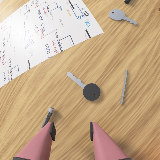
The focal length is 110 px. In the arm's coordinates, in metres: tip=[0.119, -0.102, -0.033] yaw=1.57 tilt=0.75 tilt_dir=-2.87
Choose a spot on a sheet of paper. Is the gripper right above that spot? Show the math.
Sheet of paper: at (34, 38)
Where the gripper would land, going straight down: (78, 123)
Gap right in the image ≈ -0.080 m
Gap up in the image ≈ 0.142 m
Image right, in the arm's axes = (cos(yaw), sin(yaw)) = (cos(1.57), sin(1.57)) = (0.001, 1.000)
Image up, in the arm's axes = (-sin(yaw), cos(yaw)) = (-1.000, 0.001)
Move = gap right × image right + gap up × image up = -0.080 × (0.001, 1.000) + 0.142 × (-1.000, 0.001) = (-0.142, -0.080) m
Goal = tip + move = (0.119, -0.102) + (-0.142, -0.080) = (-0.023, -0.182) m
Length of the move = √((-0.142)² + (-0.080)²) = 0.163 m
Lined up (within 0.02 m)? 0.163 ≥ 0.02, so no
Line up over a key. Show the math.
Key: at (87, 88)
Where the gripper would land, going straight down: (78, 123)
Gap right in the image ≈ 0.014 m
Gap up in the image ≈ 0.044 m
Image right, in the arm's axes = (cos(yaw), sin(yaw)) = (cos(1.57), sin(1.57)) = (0.001, 1.000)
Image up, in the arm's axes = (-sin(yaw), cos(yaw)) = (-1.000, 0.001)
Move = gap right × image right + gap up × image up = 0.014 × (0.001, 1.000) + 0.044 × (-1.000, 0.001) = (-0.044, 0.014) m
Goal = tip + move = (0.119, -0.102) + (-0.044, 0.014) = (0.075, -0.088) m
Length of the move = √((-0.044)² + 0.014²) = 0.046 m
Lined up before moving (within 0.02 m)? 0.046 ≥ 0.02, so no
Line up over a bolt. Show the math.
Bolt: at (48, 116)
Where the gripper would land, going straight down: (78, 123)
Gap right in the image ≈ -0.039 m
Gap up in the image ≈ 0.009 m
Image right, in the arm's axes = (cos(yaw), sin(yaw)) = (cos(1.57), sin(1.57)) = (0.001, 1.000)
Image up, in the arm's axes = (-sin(yaw), cos(yaw)) = (-1.000, 0.001)
Move = gap right × image right + gap up × image up = -0.039 × (0.001, 1.000) + 0.009 × (-1.000, 0.001) = (-0.009, -0.039) m
Goal = tip + move = (0.119, -0.102) + (-0.009, -0.039) = (0.110, -0.141) m
Length of the move = √((-0.009)² + (-0.039)²) = 0.040 m
Lined up before moving (within 0.02 m)? 0.040 ≥ 0.02, so no
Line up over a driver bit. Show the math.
Driver bit: at (124, 87)
Where the gripper would land, going straight down: (78, 123)
Gap right in the image ≈ 0.059 m
Gap up in the image ≈ 0.042 m
Image right, in the arm's axes = (cos(yaw), sin(yaw)) = (cos(1.57), sin(1.57)) = (0.001, 1.000)
Image up, in the arm's axes = (-sin(yaw), cos(yaw)) = (-1.000, 0.001)
Move = gap right × image right + gap up × image up = 0.059 × (0.001, 1.000) + 0.042 × (-1.000, 0.001) = (-0.042, 0.059) m
Goal = tip + move = (0.119, -0.102) + (-0.042, 0.059) = (0.077, -0.043) m
Length of the move = √((-0.042)² + 0.059²) = 0.072 m
Lined up before moving (within 0.02 m)? 0.072 ≥ 0.02, so no
